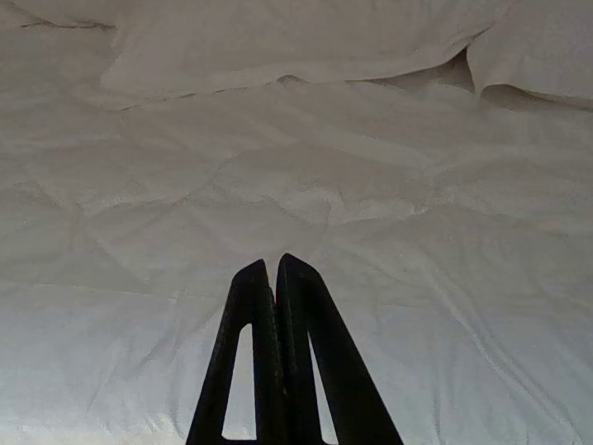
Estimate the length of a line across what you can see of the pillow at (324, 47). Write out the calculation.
Actual size ≈ 59.0 cm
Opposite edges: (115, 47), (463, 47)
Size in the image = 463 − 115 = 348 px
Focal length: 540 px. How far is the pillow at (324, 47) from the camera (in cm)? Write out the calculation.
Distance from the camera = focal length × actual size / size in the image = 540 × 59.0 / 348 = 91.6 cm
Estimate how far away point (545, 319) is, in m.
0.526
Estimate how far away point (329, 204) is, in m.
0.672
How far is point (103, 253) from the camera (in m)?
0.613
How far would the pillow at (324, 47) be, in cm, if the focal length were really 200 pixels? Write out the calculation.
Distance from the camera = focal length × actual size / size in the image = 200 × 59.0 / 348 = 33.9 cm
